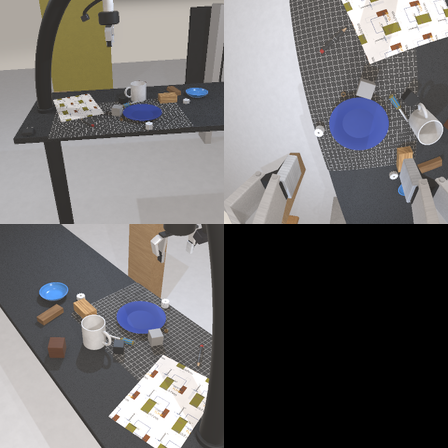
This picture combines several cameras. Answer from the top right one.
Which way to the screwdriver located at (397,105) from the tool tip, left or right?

right

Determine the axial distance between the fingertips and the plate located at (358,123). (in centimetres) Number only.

33.3

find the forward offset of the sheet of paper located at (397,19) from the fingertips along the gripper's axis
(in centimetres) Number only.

33.4

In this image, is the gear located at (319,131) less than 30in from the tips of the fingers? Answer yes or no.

Yes.

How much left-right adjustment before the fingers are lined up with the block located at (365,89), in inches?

1.0 to the right

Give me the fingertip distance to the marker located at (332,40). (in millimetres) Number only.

351

